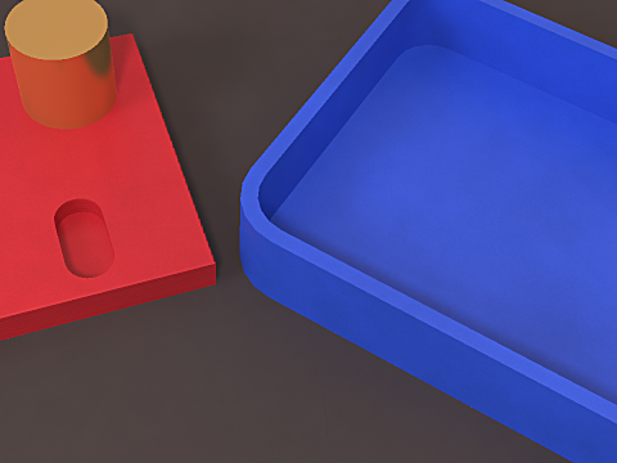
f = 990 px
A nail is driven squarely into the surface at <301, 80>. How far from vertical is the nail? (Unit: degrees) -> 0 degrees
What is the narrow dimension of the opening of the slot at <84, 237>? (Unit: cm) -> 2 centimeters
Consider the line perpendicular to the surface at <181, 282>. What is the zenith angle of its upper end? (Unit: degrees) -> 90 degrees
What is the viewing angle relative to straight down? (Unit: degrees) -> 36 degrees
